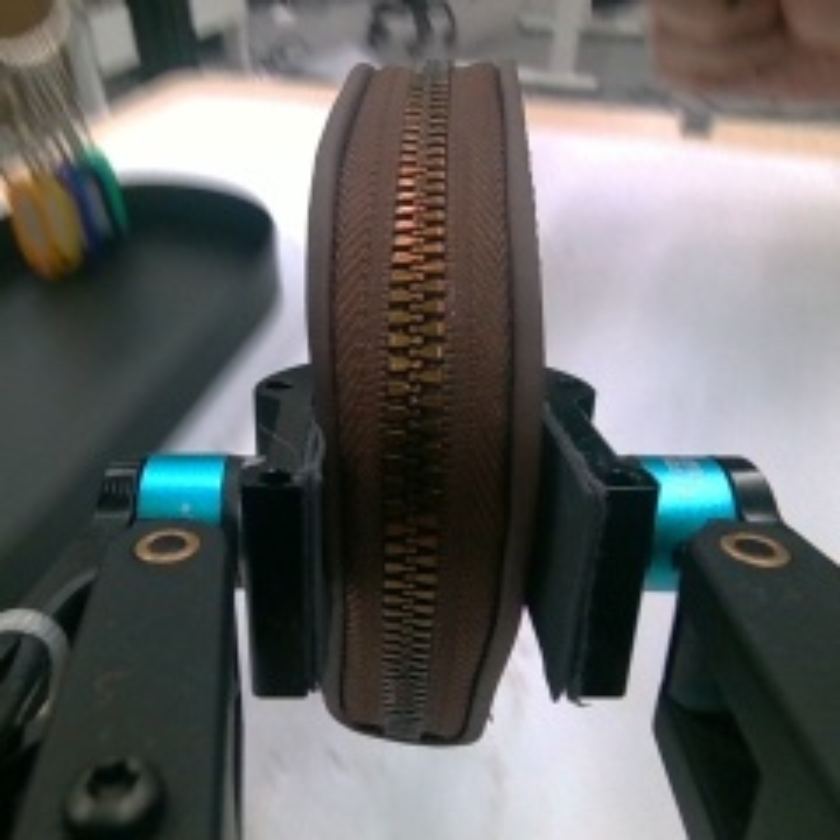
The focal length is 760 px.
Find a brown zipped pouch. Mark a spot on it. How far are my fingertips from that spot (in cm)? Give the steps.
Where the fingertips would meet: at (415, 470), depth ≈ 11.4 cm
Brown zipped pouch: at (418, 383), depth ≈ 8.1 cm
Ahead = object depth - fingertip depth = 8.1 - 11.4 = -3.3 cm
Right of the fingertips ≈ -0.2 cm
Down from the fingertips ≈ -1.1 cm
Straight-line distance = √(ahead² + right² + down²) = √((-3.3)² + (-0.2)² + (-1.1)²) = 3.5 cm
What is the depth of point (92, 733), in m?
0.05
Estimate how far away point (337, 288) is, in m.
0.08
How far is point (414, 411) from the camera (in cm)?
8.2
